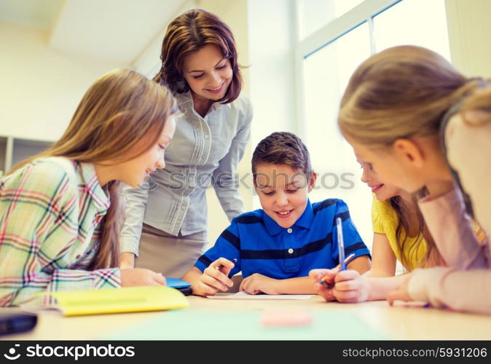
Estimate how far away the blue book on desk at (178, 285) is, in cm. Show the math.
Opposite edges: (165, 279), (192, 292)
Actual span ≈ 7.2 cm
Span in pixels = √((192 - 165)² + (292 - 279)²) = 30 px
Focal length ≈ 450 px
Depth = focal length · actual span / span in pixels = 450 · 7.2 / 30 = 108.0 cm
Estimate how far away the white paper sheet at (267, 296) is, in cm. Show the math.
Opposite edges: (208, 296), (312, 297)
Actual span ≈ 22.1 cm
Span in pixels = √((312 - 208)² + (297 - 296)²) = 104 px
Depth = focal length · actual span / span in pixels = 450 · 22.1 / 104 = 95.6 cm
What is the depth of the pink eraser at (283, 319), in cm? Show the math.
Opposite edges: (261, 319), (311, 319)
Actual span ≈ 6.0 cm
Span in pixels = 311 - 261 = 50 px
Depth = focal length · actual span / span in pixels = 450 · 6.0 / 50 = 54.0 cm
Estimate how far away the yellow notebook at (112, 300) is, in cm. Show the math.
Opposite edges: (56, 304), (184, 296)
Actual span ≈ 18.8 cm
Span in pixels = √((184 - 56)² + (304 - 296)²) = 128 px
Depth = focal length · actual span / span in pixels = 450 · 18.8 / 128 = 66.1 cm
